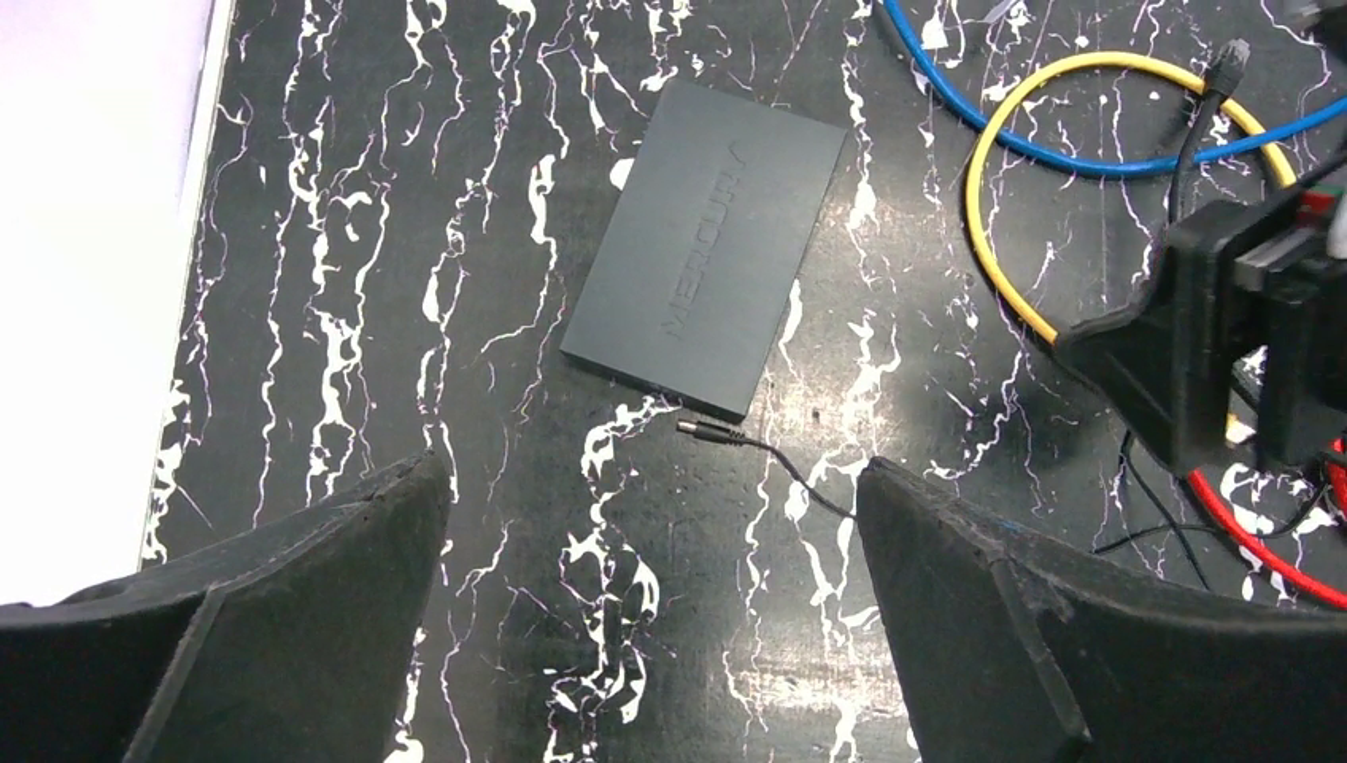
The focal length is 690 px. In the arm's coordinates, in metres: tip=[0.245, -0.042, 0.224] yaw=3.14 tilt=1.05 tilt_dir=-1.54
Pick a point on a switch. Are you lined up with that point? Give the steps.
Switch: pixel (707, 247)
Where the gripper would land if lowered straight down: (681, 493)
Offset right in the image ≈ 0.015 m
Offset up in the image ≈ 0.122 m
Image right, in the arm's axes = (cos(yaw), sin(yaw)) = (cos(3.14), sin(3.14)) = (-1.000, 0.002)
Image up, in the arm's axes = (-sin(yaw), cos(yaw)) = (-0.002, -1.000)
Move = offset right × image right + offset up × image up = 0.015 × (-1.000, 0.002) + 0.122 × (-0.002, -1.000) = (-0.015, -0.122) m
Target = tip + move = (0.245, -0.042) + (-0.015, -0.122) = (0.230, -0.164) m
Length of the move = √((-0.015)² + (-0.122)²) = 0.123 m
Lined up (within 0.02 m)? 0.123 ≥ 0.02, so no
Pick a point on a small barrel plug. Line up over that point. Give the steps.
Small barrel plug: pixel (707, 433)
Where the gripper would land if lowered straight down: (681, 493)
Offset right in the image ≈ 0.014 m
Offset up in the image ≈ 0.031 m
Image right, in the arm's axes = (cos(yaw), sin(yaw)) = (cos(3.14), sin(3.14)) = (-1.000, 0.002)
Image up, in the arm's axes = (-sin(yaw), cos(yaw)) = (-0.002, -1.000)
Move = offset right × image right + offset up × image up = 0.014 × (-1.000, 0.002) + 0.031 × (-0.002, -1.000) = (-0.014, -0.031) m
Target = tip + move = (0.245, -0.042) + (-0.014, -0.031) = (0.231, -0.073) m
Length of the move = √((-0.014)² + (-0.031)²) = 0.034 m
Already lined up (within 0.02 m)? 0.034 ≥ 0.02, so no
